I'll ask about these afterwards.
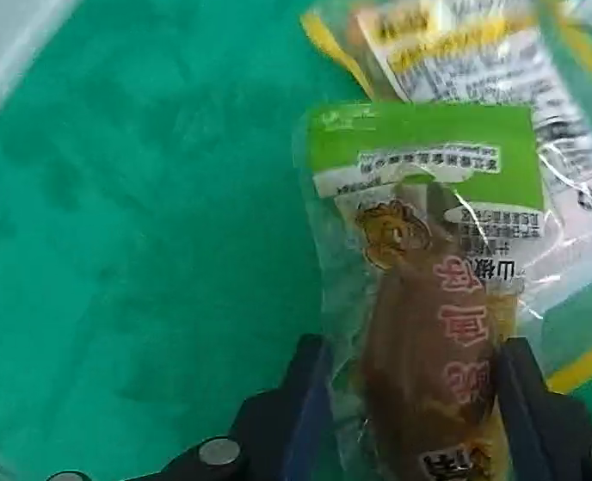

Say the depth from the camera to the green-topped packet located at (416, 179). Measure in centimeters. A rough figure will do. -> Its depth is about 14 cm.
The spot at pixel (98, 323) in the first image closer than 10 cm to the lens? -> No.
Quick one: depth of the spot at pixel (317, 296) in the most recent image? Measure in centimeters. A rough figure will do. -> About 17 cm.
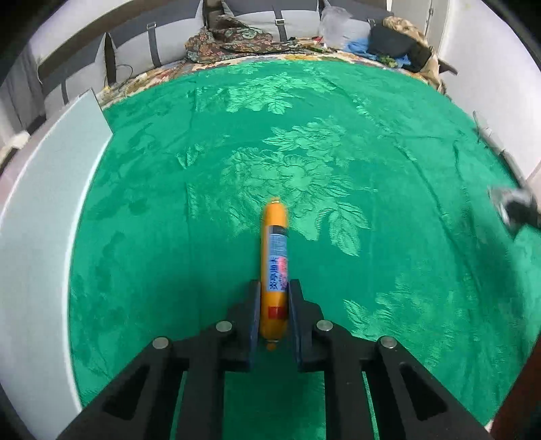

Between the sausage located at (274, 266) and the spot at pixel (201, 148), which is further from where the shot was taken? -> The spot at pixel (201, 148) is further.
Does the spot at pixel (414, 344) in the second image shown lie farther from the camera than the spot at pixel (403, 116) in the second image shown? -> No.
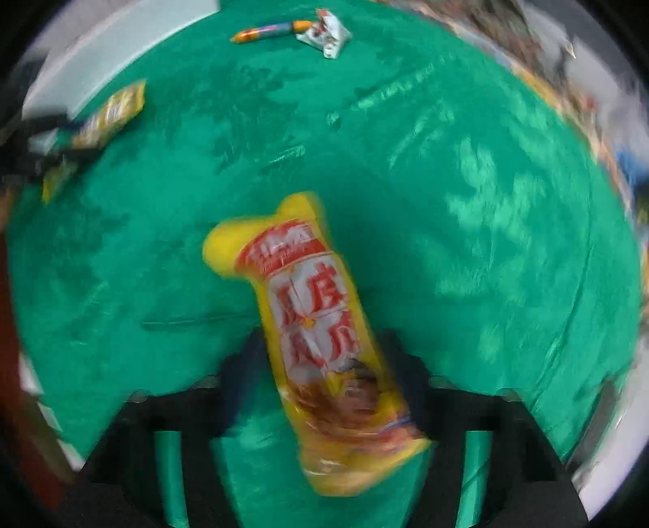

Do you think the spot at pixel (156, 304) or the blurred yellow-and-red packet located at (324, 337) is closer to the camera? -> Looks like the blurred yellow-and-red packet located at (324, 337).
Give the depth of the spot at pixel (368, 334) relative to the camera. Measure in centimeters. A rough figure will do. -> The depth is 11 cm.
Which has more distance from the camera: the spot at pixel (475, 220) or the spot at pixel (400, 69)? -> The spot at pixel (400, 69) sits farther back.
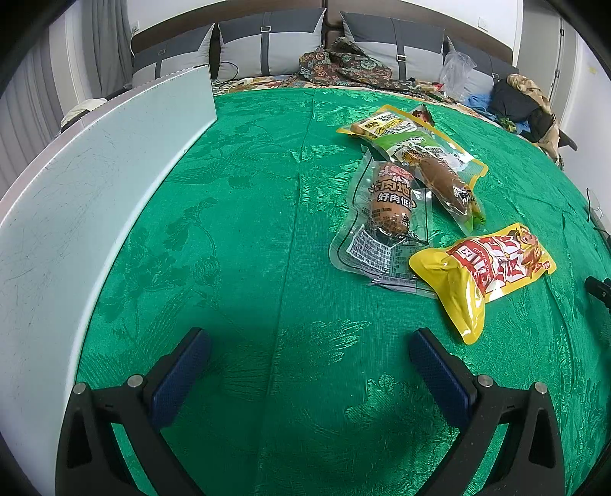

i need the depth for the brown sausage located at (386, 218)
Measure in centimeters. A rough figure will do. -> Close to 14 cm.
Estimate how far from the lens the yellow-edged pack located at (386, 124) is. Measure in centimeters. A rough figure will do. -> Somewhere near 21 cm.
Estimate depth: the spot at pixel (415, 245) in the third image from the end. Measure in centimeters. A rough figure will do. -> The depth is 14 cm.
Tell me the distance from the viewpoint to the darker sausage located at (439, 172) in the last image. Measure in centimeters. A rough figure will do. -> About 16 cm from the camera.
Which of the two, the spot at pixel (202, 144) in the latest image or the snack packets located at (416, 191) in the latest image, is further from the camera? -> Probably the spot at pixel (202, 144) in the latest image.
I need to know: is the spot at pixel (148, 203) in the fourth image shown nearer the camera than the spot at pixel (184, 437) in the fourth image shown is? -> No.
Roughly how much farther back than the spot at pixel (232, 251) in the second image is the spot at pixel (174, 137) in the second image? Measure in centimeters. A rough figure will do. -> 7 cm farther.
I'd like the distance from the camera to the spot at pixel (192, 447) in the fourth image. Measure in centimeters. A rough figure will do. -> The depth is 8 cm.
